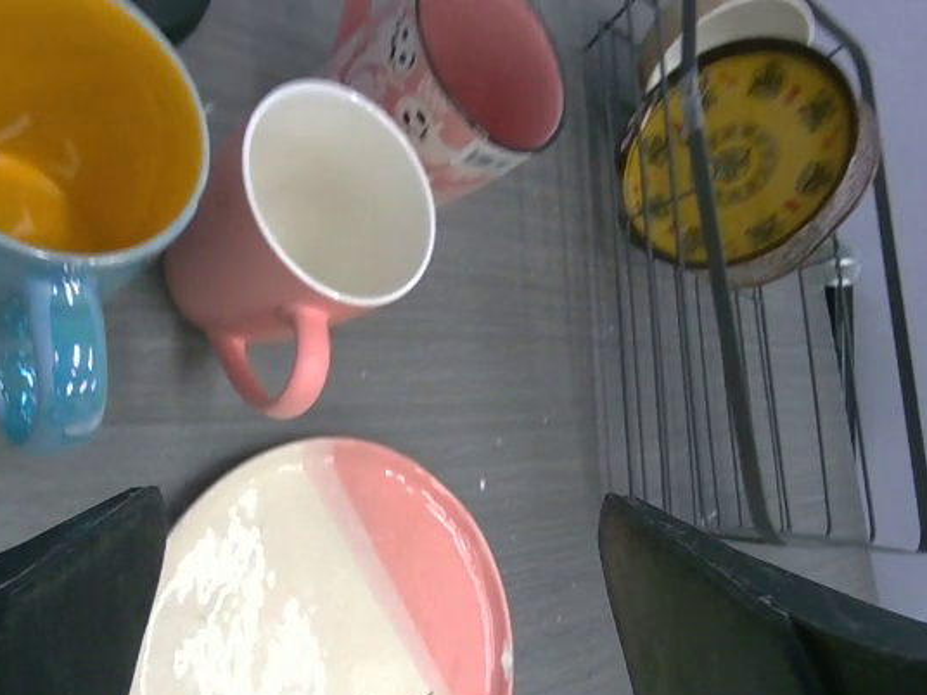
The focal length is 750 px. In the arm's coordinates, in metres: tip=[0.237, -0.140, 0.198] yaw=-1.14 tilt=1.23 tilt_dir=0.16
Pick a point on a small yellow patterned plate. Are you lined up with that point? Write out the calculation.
Small yellow patterned plate: at (787, 120)
Spot straight below the gripper: (99, 561)
Offset right in the picture ~ 0.348 m
Offset up in the picture ~ 0.279 m
Picture right, in the arm's axes = (cos(yaw), sin(yaw)) = (cos(-1.14), sin(-1.14)) = (0.418, -0.909)
Picture up, in the arm's axes = (-sin(yaw), cos(yaw)) = (0.909, 0.418)
Move = offset right * picture right + offset up * picture up = 0.348 * (0.418, -0.909) + 0.279 * (0.909, 0.418) = (0.399, -0.200) m
New position = tip + move = (0.237, -0.140) + (0.399, -0.200) = (0.636, -0.340) m
Distance to move = sqrt(0.399**2 + (-0.200)**2) = 0.446 m
Lined up (within 0.02 m)? 0.446 >= 0.02, so no
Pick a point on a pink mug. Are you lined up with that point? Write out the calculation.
Pink mug: at (324, 159)
Spot straight below the gripper: (99, 561)
Offset right in the picture ~ 0.046 m
Offset up in the picture ~ 0.153 m
Picture right, in the arm's axes = (cos(yaw), sin(yaw)) = (cos(-1.14), sin(-1.14)) = (0.418, -0.909)
Picture up, in the arm's axes = (-sin(yaw), cos(yaw)) = (0.909, 0.418)
Move = offset right * picture right + offset up * picture up = 0.046 * (0.418, -0.909) + 0.153 * (0.909, 0.418) = (0.158, 0.022) m
New position = tip + move = (0.237, -0.140) + (0.158, 0.022) = (0.395, -0.118) m
Distance to move = sqrt(0.158**2 + 0.022**2) = 0.160 m
Lined up (within 0.02 m)? 0.160 >= 0.02, so no
